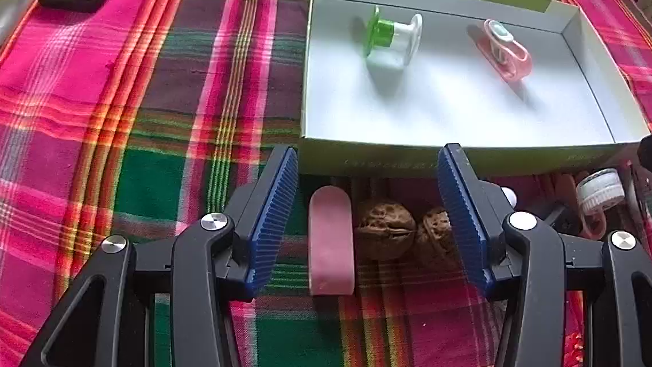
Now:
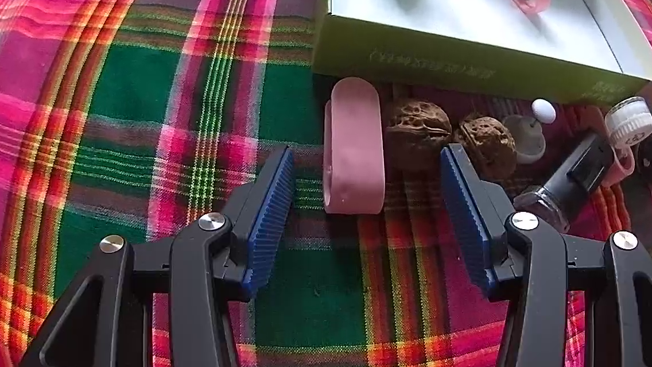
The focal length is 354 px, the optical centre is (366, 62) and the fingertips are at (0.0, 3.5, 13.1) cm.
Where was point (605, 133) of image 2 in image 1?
[575, 203]
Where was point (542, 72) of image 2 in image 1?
[510, 159]
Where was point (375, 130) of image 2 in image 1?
[346, 231]
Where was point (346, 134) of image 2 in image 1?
[322, 237]
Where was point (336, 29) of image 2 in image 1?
[311, 146]
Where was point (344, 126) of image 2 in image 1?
[321, 230]
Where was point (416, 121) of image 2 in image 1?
[381, 224]
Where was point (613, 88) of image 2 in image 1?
[587, 157]
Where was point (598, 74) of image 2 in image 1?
[569, 150]
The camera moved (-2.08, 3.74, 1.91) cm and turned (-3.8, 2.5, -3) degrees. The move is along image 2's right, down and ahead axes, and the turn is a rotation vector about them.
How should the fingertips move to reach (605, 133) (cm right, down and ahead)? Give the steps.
Same point in image 1: (575, 203)
Lens distortion: too large to triangulate
Estimated depth: about 15.9 cm
Right of the camera: about 13.0 cm
Down from the camera: about 3.9 cm
Offset = (right, down, depth) - fingertips = (13.0, 3.9, 15.9) - (0.0, 3.5, 13.1) = (13.0, 0.4, 2.8) cm
Between the fingers? no
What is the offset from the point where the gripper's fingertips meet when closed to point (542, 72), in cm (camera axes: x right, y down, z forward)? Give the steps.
Same point in image 1: (510, 159)
Lens distortion: too large to triangulate
Estimated depth: about 15.8 cm
Right of the camera: about 8.6 cm
Down from the camera: about 0.5 cm
Offset = (right, down, depth) - fingertips = (8.6, 0.5, 15.8) - (0.0, 3.5, 13.1) = (8.6, -3.0, 2.7) cm
Between the fingers? no
